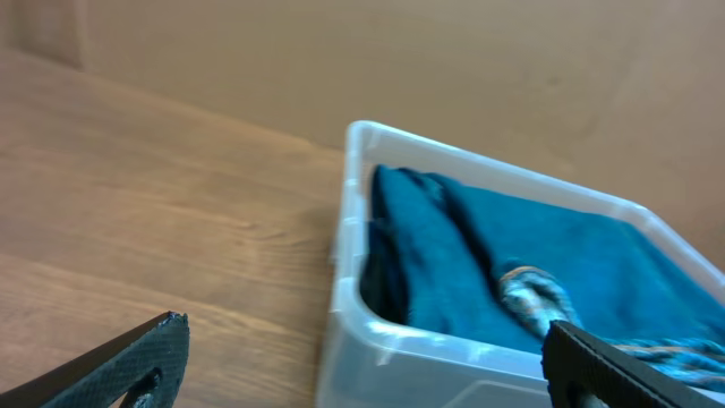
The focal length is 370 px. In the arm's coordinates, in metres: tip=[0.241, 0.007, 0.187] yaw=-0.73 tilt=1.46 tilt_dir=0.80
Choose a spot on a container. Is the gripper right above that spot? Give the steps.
Container: at (397, 366)
Going straight down, the gripper lands: below the image
Offset right in the image ≈ 0.051 m
Offset up in the image ≈ 0.059 m
Image right, in the arm's axes = (cos(yaw), sin(yaw)) = (cos(-0.73), sin(-0.73)) = (0.745, -0.667)
Image up, in the arm's axes = (-sin(yaw), cos(yaw)) = (0.667, 0.745)
Move = offset right × image right + offset up × image up = 0.051 × (0.745, -0.667) + 0.059 × (0.667, 0.745) = (0.077, 0.010) m
Goal = tip + move = (0.241, 0.007) + (0.077, 0.010) = (0.318, 0.017) m
Length of the move = √(0.077² + 0.010²) = 0.078 m
Lined up (within 0.02 m)? 0.078 ≥ 0.02, so no
